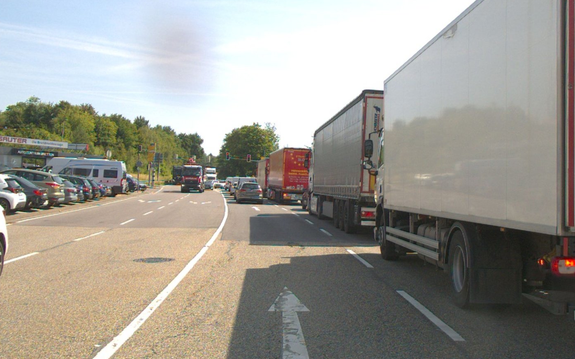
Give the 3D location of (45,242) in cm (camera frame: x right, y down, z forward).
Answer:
(-607, 151, 1670)

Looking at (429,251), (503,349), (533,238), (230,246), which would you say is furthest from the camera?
(230,246)

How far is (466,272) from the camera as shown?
8.96 metres

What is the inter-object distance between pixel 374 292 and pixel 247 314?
2.57 meters

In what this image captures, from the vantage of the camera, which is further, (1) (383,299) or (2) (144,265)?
(2) (144,265)

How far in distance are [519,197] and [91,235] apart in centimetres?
1499

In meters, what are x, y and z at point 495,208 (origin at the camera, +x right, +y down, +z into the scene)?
(2.29, 0.30, 7.28)

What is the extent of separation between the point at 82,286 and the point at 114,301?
1.46 metres

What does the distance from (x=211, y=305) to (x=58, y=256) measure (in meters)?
6.50

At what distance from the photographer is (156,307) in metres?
8.15

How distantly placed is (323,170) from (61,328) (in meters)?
21.8

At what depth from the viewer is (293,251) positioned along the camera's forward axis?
1533cm

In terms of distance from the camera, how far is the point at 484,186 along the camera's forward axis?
25.2ft

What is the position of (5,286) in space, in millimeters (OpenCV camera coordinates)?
(-4127, 1495, 9788)

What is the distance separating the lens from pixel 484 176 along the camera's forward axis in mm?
7644

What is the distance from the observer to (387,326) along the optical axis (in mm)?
7345

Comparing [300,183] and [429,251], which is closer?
[429,251]

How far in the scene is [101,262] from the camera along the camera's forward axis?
41.6 feet

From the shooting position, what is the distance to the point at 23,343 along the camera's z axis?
6314 mm

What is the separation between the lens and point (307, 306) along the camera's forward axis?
27.7 ft

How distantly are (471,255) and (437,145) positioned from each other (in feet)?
6.57

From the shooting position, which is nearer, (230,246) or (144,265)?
(144,265)

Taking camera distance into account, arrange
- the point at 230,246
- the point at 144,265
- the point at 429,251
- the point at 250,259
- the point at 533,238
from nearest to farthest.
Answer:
the point at 533,238
the point at 429,251
the point at 144,265
the point at 250,259
the point at 230,246
